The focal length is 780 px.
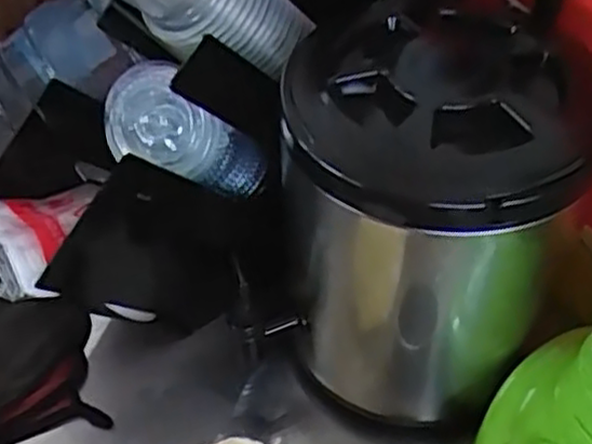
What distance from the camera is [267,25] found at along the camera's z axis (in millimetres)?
571

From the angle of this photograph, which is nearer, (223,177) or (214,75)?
(214,75)

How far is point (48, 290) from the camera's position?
55.5 centimetres

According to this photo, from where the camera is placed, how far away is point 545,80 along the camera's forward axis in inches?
20.11

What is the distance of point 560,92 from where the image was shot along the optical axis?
19.79 inches

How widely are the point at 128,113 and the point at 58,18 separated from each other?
301mm

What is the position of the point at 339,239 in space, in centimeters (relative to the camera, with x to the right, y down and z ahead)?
(3.3, 1.3, 59.2)

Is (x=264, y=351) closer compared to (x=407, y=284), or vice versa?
(x=407, y=284)

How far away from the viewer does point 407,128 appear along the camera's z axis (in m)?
0.476

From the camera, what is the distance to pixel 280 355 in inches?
26.99

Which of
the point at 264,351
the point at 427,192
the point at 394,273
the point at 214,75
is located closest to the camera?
the point at 427,192

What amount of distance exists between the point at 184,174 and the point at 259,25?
12.5 cm

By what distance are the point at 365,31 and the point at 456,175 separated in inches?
6.13

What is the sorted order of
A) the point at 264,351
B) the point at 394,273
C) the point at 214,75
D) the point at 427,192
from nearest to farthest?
1. the point at 427,192
2. the point at 214,75
3. the point at 394,273
4. the point at 264,351

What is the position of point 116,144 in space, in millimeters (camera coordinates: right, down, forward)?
(-143, -62, 621)

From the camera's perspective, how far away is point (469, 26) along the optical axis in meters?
0.543

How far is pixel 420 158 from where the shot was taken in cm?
45.9

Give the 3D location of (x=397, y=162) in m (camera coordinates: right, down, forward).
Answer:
(0.061, -0.036, 0.471)

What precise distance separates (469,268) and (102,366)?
13.83 inches

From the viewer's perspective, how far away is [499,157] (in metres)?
0.460

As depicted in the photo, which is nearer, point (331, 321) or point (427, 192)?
point (427, 192)

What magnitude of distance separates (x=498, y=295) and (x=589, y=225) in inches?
3.17

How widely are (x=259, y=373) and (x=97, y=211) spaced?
231 mm
